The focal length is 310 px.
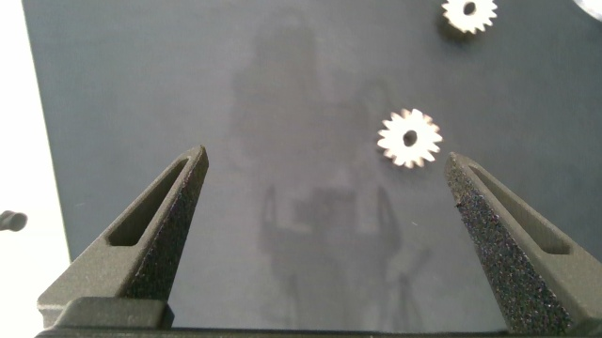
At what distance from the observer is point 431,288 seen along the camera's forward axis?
0.935 ft

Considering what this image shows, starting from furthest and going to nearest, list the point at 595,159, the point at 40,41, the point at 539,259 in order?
1. the point at 40,41
2. the point at 595,159
3. the point at 539,259

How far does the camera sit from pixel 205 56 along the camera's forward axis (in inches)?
12.09

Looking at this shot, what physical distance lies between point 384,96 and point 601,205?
0.722 feet

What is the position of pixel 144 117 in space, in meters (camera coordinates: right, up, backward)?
(-0.160, 0.052, -0.310)

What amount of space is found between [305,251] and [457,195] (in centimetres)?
20.0

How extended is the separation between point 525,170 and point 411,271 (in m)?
0.14

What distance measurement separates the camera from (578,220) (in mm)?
277

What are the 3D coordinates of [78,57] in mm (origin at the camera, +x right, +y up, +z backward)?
(-233, 117, -317)

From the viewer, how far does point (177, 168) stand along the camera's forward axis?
0.353 ft

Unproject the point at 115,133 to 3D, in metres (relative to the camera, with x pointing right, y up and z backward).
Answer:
(-0.190, 0.036, -0.311)

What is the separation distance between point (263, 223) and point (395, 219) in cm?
12.6

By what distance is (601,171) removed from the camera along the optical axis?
277 millimetres

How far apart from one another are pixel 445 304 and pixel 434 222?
77 millimetres

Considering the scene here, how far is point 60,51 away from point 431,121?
1.251 ft

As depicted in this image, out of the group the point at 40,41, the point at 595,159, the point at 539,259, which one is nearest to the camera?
the point at 539,259

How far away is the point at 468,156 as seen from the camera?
285 millimetres

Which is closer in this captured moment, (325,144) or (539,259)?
(539,259)

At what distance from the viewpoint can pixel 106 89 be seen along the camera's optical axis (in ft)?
1.03

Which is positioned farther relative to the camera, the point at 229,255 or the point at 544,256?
the point at 229,255

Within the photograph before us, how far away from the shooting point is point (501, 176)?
28.3 cm

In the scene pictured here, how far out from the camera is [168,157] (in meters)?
0.31

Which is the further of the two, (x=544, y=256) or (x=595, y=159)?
(x=595, y=159)
